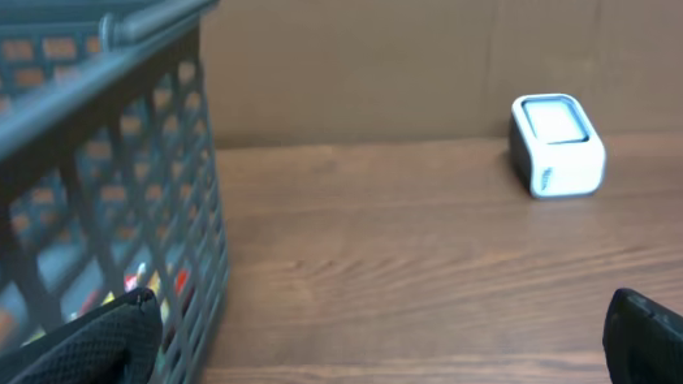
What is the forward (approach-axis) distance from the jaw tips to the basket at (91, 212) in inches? 3.3 inches.
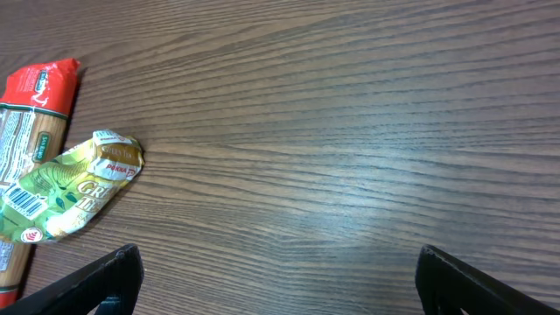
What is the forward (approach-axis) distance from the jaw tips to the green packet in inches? 5.5 inches.
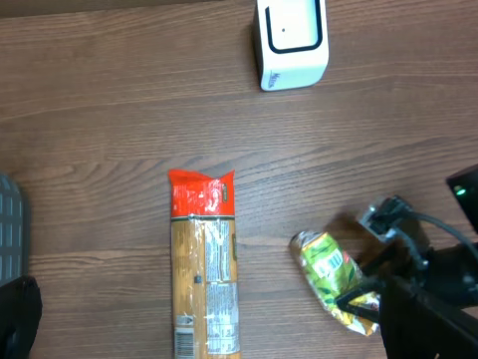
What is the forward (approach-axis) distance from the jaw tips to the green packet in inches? 9.0 inches.
